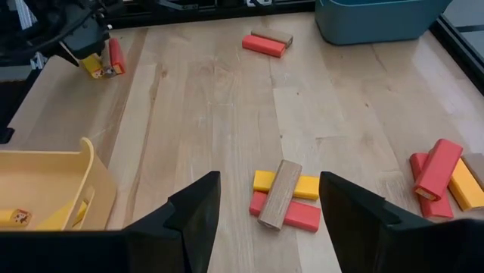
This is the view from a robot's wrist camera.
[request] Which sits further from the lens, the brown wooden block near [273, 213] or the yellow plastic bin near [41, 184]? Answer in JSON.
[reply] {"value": "yellow plastic bin"}
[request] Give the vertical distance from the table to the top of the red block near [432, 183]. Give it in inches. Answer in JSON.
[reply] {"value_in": 1.2}
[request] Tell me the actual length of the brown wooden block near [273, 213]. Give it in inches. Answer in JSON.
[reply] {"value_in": 3.0}
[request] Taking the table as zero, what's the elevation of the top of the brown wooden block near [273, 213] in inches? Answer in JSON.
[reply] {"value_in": 1.1}
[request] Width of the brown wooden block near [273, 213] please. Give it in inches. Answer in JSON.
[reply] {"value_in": 0.9}
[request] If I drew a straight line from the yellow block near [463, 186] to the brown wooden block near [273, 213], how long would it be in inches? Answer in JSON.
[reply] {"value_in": 8.4}
